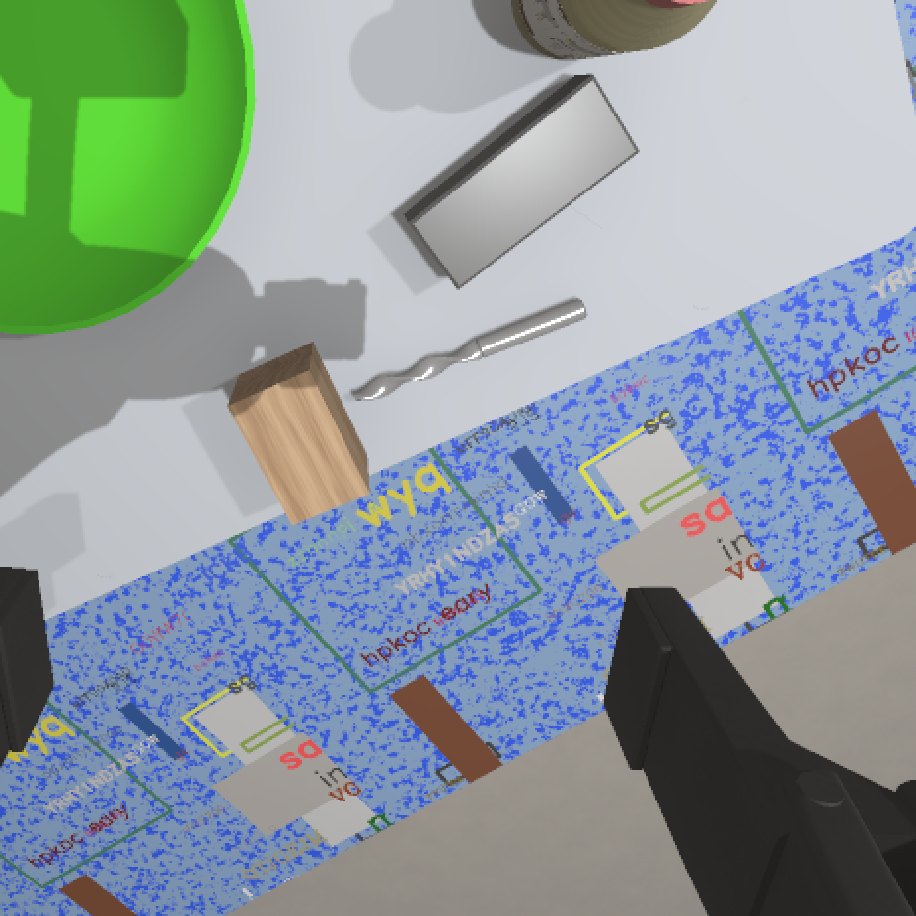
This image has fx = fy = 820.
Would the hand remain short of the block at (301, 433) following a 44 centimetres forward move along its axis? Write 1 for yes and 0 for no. 0
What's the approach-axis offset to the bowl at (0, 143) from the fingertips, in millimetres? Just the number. 242
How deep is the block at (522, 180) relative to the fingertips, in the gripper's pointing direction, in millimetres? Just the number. 219
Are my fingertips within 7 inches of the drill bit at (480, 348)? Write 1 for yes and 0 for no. 0
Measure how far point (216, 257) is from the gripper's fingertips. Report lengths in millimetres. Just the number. 252
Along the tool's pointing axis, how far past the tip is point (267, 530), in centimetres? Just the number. 24.5
